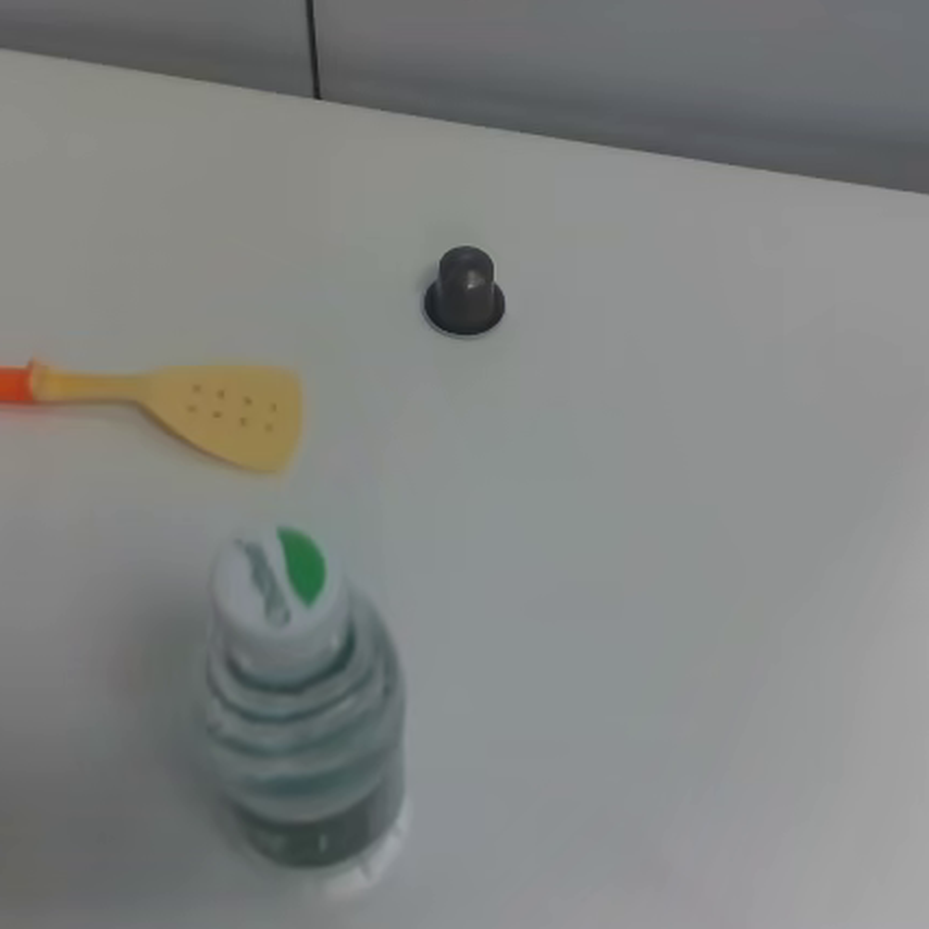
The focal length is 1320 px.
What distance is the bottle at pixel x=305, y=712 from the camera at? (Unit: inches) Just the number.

13.2

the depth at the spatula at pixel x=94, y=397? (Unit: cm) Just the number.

52.7

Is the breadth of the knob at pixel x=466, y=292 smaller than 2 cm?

nope

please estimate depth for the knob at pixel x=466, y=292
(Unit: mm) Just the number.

551

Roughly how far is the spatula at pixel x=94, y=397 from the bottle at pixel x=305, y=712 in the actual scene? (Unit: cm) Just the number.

23.9

